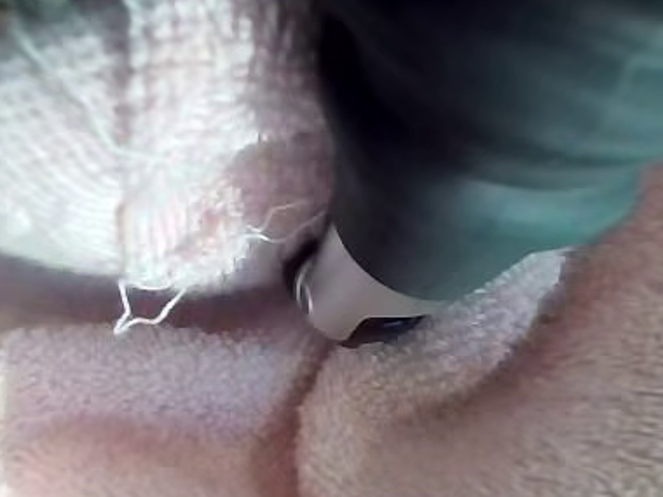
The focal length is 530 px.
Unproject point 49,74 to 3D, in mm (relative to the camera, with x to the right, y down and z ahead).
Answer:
(-39, -24, 74)

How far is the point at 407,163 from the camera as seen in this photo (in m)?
0.060

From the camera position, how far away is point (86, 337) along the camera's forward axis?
96 millimetres

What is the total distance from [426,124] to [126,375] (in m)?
0.069

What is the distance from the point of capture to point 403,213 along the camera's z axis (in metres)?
0.063

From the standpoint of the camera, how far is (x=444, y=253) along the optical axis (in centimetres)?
6.3

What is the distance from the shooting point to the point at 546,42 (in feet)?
0.147

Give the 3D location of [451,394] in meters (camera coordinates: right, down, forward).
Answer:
(0.020, 0.024, 0.085)

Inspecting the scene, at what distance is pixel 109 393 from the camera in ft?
0.304

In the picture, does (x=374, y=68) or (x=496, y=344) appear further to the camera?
(x=496, y=344)

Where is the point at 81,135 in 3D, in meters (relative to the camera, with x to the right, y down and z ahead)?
(-0.036, -0.016, 0.075)

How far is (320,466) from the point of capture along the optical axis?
8.5 cm

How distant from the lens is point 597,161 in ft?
0.177

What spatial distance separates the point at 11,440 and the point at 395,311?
0.227 feet

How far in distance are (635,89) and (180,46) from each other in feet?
0.180

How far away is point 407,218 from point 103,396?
64 mm

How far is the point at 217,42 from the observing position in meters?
0.070

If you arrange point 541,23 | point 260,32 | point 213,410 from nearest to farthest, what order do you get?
point 541,23 < point 260,32 < point 213,410

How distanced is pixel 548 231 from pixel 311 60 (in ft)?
0.126

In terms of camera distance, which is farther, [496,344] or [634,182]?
[496,344]

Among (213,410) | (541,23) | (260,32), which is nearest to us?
(541,23)

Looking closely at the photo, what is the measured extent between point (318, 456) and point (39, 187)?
0.060 m

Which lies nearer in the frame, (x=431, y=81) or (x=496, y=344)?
(x=431, y=81)
